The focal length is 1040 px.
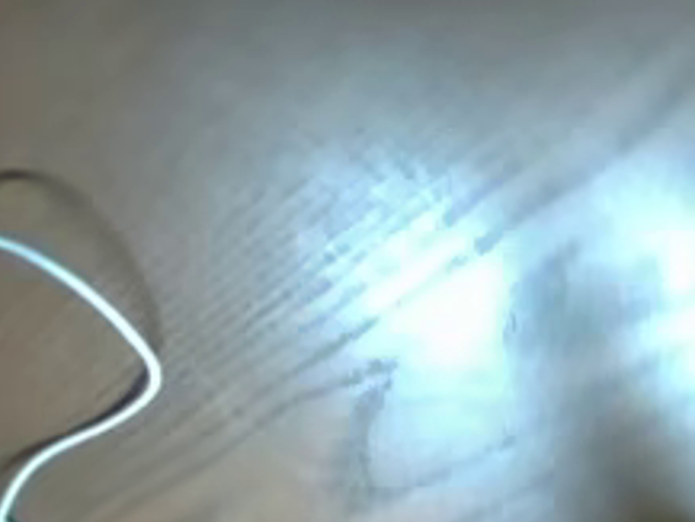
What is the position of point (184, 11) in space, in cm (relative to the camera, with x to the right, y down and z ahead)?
(-4.7, -7.2, 29.3)

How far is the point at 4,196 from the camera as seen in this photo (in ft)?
1.056

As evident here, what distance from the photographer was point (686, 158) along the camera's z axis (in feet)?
1.036

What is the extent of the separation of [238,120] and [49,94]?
57 millimetres

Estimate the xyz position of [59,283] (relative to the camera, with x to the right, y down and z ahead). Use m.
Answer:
(-0.095, 0.007, 0.337)

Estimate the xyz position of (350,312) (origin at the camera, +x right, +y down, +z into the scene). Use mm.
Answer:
(1, 16, 342)

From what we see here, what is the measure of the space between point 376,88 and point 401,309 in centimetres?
7.6

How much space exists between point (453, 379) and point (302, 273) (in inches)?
2.53

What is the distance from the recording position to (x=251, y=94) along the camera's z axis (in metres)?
0.305

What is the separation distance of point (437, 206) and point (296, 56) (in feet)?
0.212

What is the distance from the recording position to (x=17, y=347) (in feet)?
1.144

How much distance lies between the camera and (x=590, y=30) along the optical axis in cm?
29.6

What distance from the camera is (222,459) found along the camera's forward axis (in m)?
0.371

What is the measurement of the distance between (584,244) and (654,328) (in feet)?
0.130

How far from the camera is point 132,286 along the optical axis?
337 mm

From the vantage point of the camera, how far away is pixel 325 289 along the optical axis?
1.109ft

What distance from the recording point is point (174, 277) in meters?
0.335

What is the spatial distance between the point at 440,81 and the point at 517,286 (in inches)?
2.92
